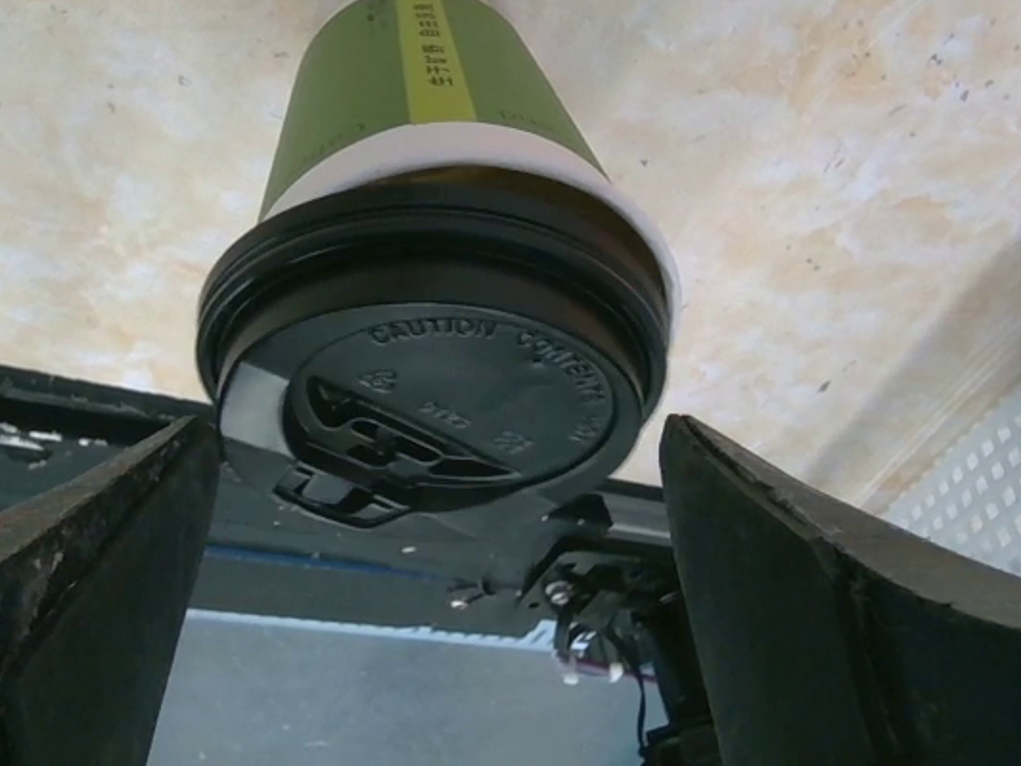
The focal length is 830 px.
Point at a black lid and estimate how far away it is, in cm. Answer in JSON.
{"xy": [433, 315], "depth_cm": 13.0}
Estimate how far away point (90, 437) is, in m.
0.330
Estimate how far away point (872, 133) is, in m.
0.272
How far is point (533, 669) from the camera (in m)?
0.524
